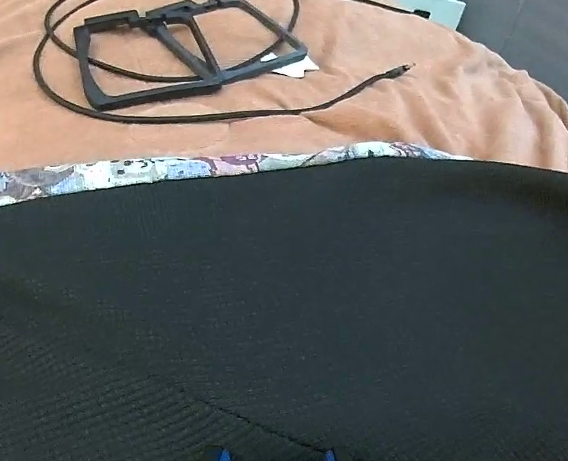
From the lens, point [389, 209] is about 182 millimeters away.
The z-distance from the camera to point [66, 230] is 152 millimeters.
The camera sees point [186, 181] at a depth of 180 millimeters.
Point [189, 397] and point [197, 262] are 49 millimeters apart.
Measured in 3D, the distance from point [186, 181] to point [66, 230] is 52 millimeters.
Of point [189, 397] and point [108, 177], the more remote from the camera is point [108, 177].
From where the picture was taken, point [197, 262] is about 145 millimeters away.
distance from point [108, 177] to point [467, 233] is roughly 154 millimeters
